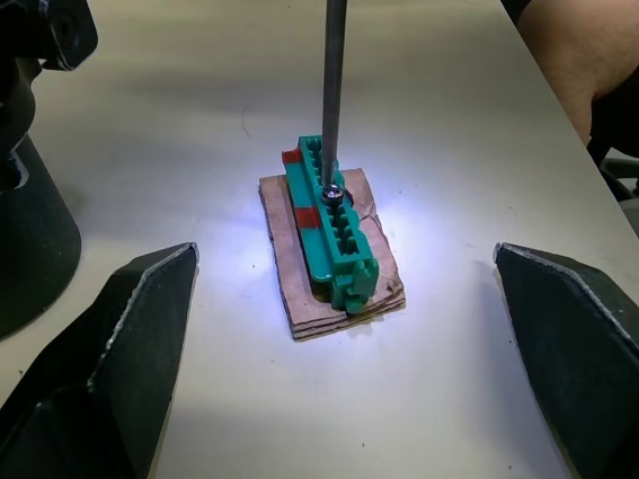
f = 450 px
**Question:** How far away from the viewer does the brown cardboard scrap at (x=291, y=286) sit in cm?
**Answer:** 10.1cm

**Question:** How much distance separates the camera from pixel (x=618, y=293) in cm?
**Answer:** 7.1cm

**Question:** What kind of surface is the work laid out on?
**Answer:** It's a smooth, pale off-white tabletop.

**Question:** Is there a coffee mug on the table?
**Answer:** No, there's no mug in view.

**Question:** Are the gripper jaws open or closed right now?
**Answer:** They're open, with a wide gap between the two dark fingers.

